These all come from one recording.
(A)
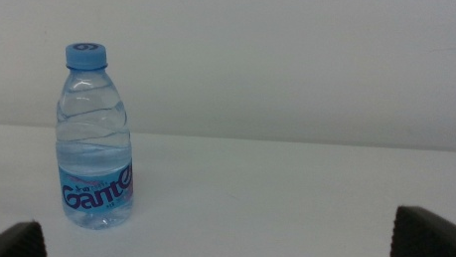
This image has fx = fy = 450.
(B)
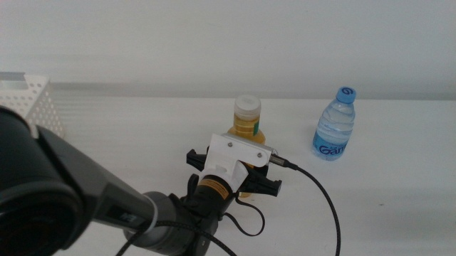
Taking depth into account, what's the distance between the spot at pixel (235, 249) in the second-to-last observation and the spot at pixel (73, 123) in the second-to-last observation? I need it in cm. 18.4 centimeters
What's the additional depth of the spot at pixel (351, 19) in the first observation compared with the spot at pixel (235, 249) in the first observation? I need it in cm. 18.6 centimeters
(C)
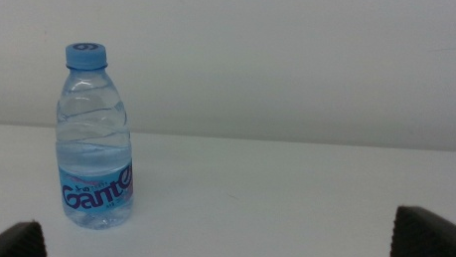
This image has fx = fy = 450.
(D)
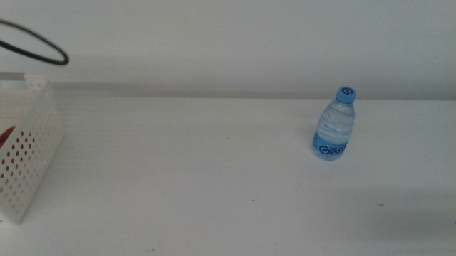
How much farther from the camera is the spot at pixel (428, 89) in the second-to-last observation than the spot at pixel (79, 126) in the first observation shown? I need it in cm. 26.5 centimeters
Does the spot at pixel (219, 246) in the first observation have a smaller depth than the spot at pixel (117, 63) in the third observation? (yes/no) yes
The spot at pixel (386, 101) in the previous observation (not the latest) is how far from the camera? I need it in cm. 64.9 centimeters
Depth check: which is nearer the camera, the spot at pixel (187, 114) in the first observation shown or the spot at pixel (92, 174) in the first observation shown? the spot at pixel (92, 174) in the first observation shown
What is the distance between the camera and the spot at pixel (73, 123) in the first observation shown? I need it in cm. 37.9 centimeters
